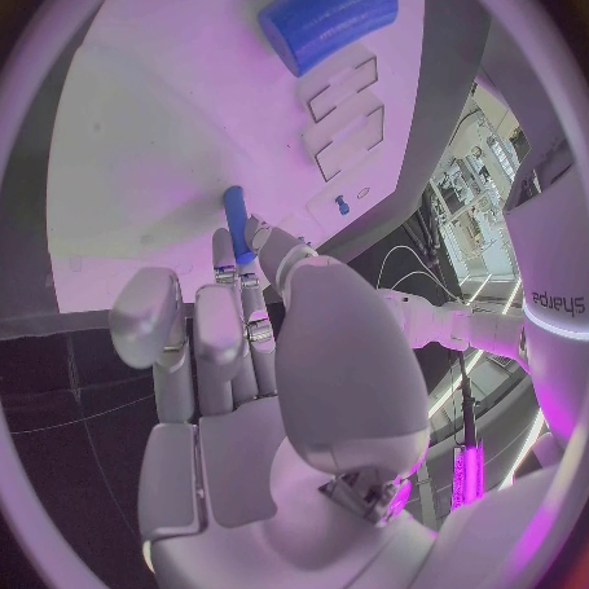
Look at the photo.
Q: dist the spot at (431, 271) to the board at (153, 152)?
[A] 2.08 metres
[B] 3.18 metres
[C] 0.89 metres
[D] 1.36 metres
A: [C]
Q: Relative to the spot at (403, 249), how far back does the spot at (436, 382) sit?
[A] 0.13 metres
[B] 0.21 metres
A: [B]
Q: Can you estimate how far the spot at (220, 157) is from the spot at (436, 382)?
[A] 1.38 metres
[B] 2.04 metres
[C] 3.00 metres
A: [A]
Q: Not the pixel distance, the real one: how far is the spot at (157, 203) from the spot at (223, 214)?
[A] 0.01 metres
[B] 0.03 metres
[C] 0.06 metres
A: [C]
